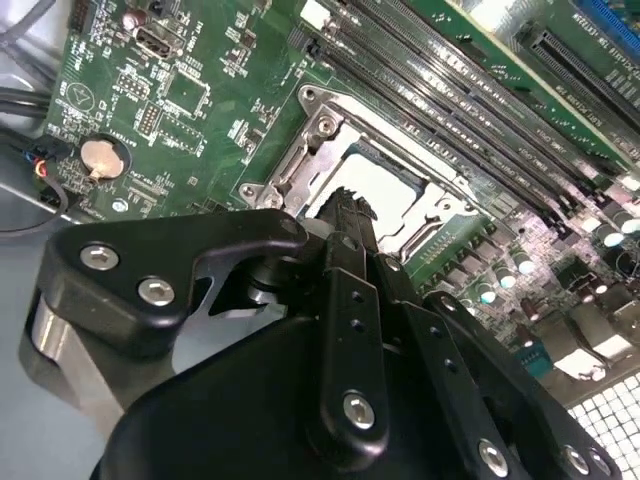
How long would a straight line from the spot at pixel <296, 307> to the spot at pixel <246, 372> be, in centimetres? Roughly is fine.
approx. 4 cm
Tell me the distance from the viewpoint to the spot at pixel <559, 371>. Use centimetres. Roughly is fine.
approx. 23 cm
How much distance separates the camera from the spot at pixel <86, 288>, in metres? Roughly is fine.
approx. 0.06 m
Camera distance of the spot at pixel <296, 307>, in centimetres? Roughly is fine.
approx. 11 cm
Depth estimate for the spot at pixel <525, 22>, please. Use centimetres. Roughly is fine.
approx. 15 cm
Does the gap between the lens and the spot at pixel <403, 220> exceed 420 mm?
nope
